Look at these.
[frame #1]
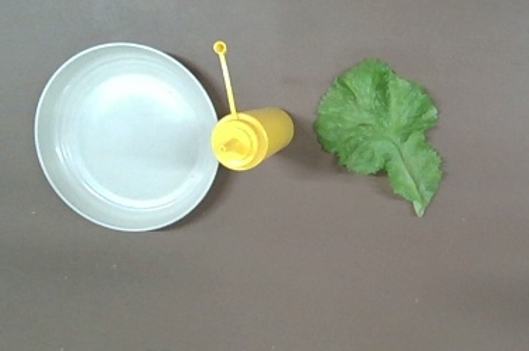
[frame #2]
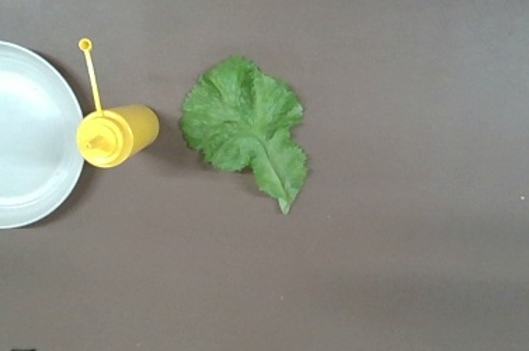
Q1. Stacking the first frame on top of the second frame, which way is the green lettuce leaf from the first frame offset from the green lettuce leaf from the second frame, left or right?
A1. Right

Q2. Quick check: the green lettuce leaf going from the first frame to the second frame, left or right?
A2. Left

